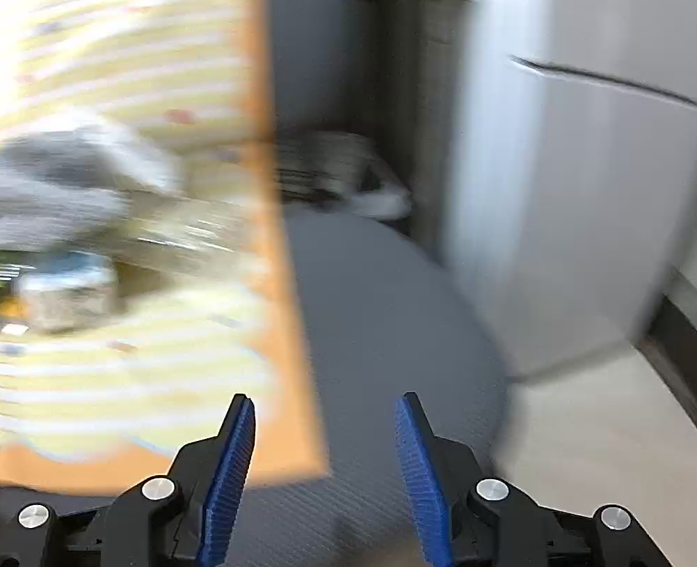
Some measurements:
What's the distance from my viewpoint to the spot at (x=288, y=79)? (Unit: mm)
410 mm.
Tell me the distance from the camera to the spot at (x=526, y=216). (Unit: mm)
570 mm.
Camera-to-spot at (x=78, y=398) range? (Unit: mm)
234 mm.
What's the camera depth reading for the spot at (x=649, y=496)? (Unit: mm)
591 mm.
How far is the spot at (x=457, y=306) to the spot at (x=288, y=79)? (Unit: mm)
288 mm.
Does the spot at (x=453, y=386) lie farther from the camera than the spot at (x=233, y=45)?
No.
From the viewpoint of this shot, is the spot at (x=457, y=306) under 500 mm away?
Yes.
